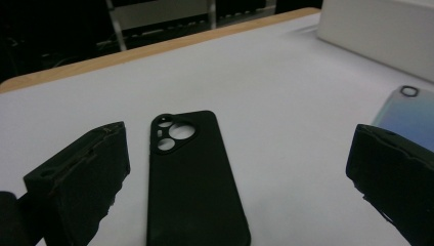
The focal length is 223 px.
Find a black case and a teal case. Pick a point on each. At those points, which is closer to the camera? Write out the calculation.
Black case: pixel (192, 179), depth ≈ 20.1 cm
Teal case: pixel (409, 112), depth ≈ 28.2 cm
Compare the depths: 20.1 < 28.2
Closer to the camera: black case
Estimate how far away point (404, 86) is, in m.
0.324
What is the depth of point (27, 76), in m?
0.401
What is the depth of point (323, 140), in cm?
24.9
